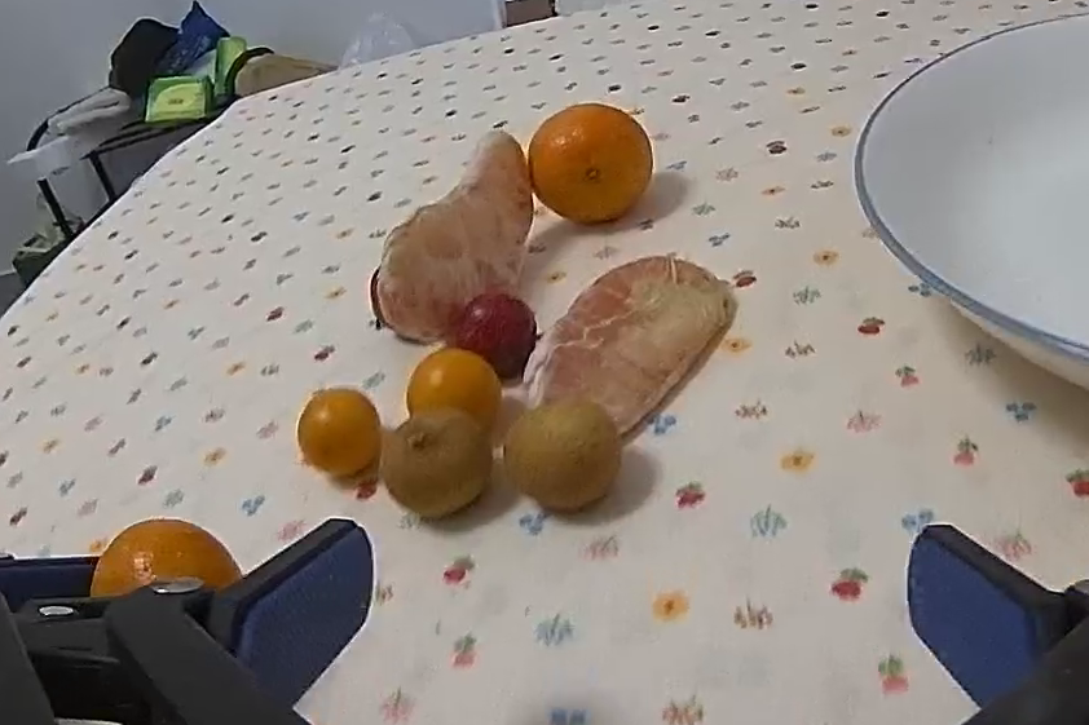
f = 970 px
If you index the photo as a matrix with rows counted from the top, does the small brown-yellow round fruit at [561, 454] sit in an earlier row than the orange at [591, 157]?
no

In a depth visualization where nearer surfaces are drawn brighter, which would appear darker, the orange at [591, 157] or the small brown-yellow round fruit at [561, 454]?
the orange

